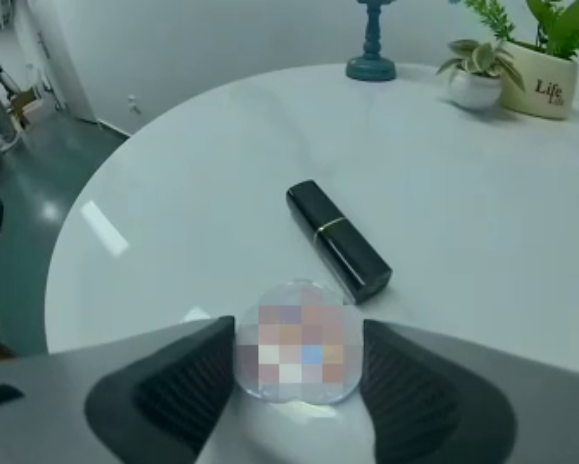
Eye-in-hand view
<question>Along the viewing direction, how far away is the spot at (426, 156)? Answer in cm. Roughly is fine.</question>
<answer>approximately 20 cm</answer>
<question>which one is more distant the spot at (62, 206) or the spot at (166, 338)</question>
<answer>the spot at (62, 206)</answer>
<question>Is it the case that the spot at (473, 337) is closer to the camera than the spot at (193, 83)? True or false?</question>
<answer>true</answer>
<question>Depth of the spot at (381, 259) from the viewer? Answer in cm. Roughly is fine.</question>
<answer>approximately 12 cm</answer>
<question>How far is it from the spot at (193, 83) over to the spot at (381, 259)? Answer in cm. Roughly is fine.</question>
<answer>approximately 107 cm</answer>
<question>Please determine how far apart the spot at (426, 156) and the spot at (62, 206) are. Answer in cm. Roughly is fine.</question>
<answer>approximately 206 cm</answer>
